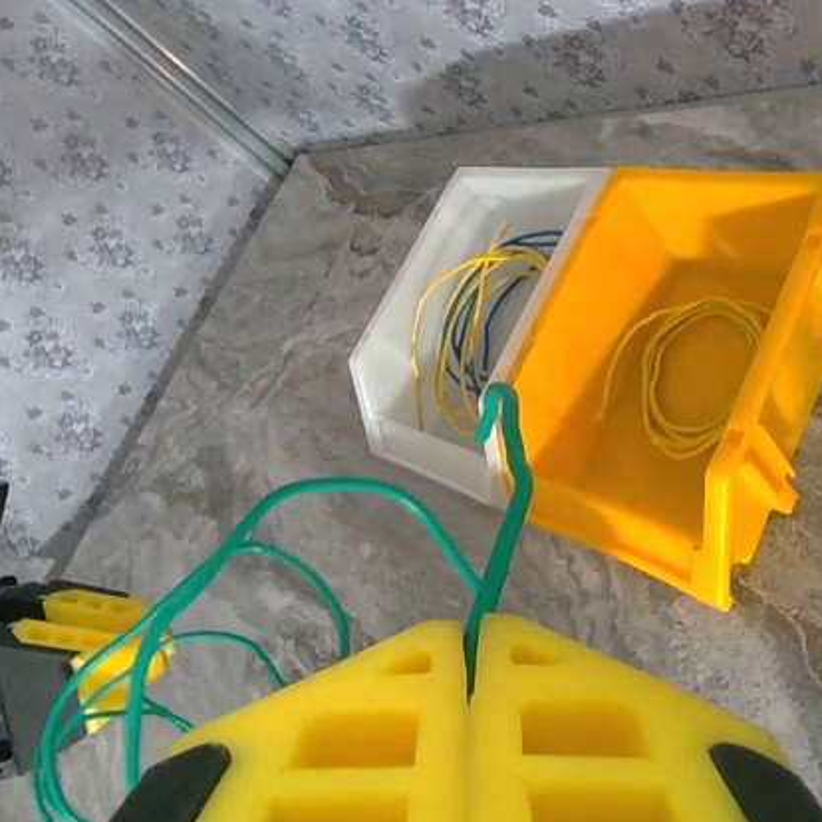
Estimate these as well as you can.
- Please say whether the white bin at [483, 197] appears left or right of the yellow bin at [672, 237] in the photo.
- Left
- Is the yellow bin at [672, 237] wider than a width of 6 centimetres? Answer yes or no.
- Yes
